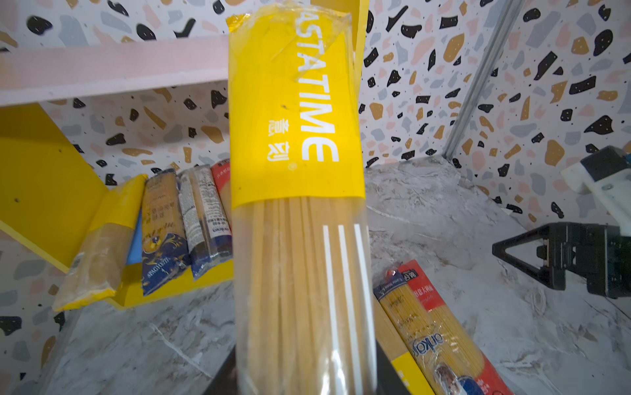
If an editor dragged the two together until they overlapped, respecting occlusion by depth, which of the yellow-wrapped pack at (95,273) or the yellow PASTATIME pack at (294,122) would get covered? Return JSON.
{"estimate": "the yellow-wrapped pack"}

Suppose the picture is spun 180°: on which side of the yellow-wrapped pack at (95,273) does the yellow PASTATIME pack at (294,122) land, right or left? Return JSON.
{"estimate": "left"}

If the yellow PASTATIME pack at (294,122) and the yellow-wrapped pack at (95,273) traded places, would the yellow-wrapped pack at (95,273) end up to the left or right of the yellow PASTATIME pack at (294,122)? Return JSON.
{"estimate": "right"}

